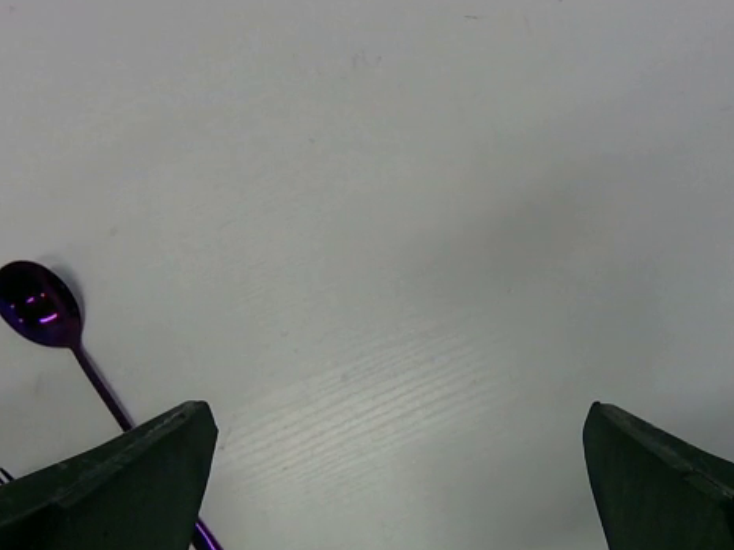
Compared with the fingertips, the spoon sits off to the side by 198 mm to the left.
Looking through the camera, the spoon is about 333 mm away.
